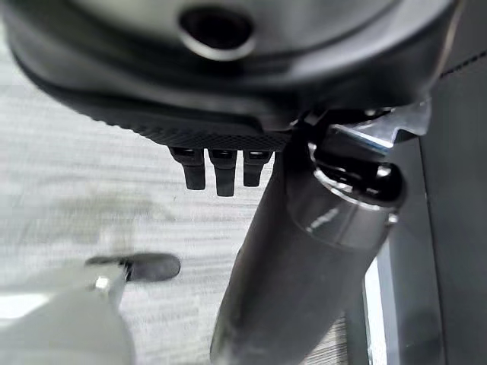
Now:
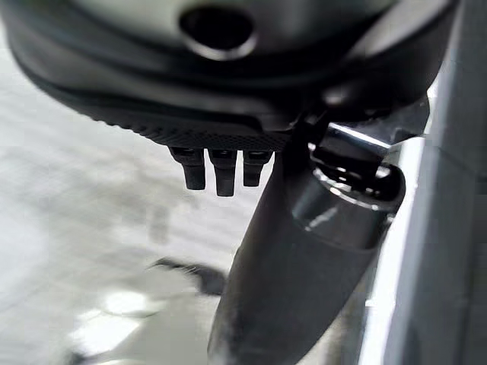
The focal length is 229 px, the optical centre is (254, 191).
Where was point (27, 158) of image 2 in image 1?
[16, 201]
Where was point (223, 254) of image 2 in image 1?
[240, 224]
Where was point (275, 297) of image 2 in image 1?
on the gripper
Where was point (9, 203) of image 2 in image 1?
[20, 249]
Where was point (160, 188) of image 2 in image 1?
[158, 184]
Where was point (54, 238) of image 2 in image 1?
[78, 265]
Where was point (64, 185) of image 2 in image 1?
[65, 214]
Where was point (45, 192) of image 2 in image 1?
[50, 227]
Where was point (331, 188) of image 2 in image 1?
on the gripper
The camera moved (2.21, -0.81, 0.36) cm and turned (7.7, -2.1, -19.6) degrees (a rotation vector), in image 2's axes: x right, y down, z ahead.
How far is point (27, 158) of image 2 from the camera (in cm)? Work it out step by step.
Same point in image 1: (16, 201)
Lens distortion: small
Without the rotation = (16, 201) rotated by (-7.7, 2.1, 19.6) degrees = (39, 155)
Shift in x = 39 − 27 = 12 px
Pixels from centre = 39 − 254 = -215 px
Depth = (focal length × move right − pixels from centre × move ahead) ÷ shift = (229 × 2.21 − (-215) × 0.36) ÷ 12 = (506.09 − (-77.4)) ÷ 12 = 583.49 ÷ 12 = 48.6 cm
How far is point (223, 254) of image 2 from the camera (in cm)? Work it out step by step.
Same point in image 1: (240, 224)
Lens distortion: small
Without the rotation = (240, 224) rotated by (-7.7, 2.1, 19.6) degrees = (232, 250)
Shift in x = 232 − 223 = 9 px, too small to triangulate
Depth by eye ≈ 60.9 cm
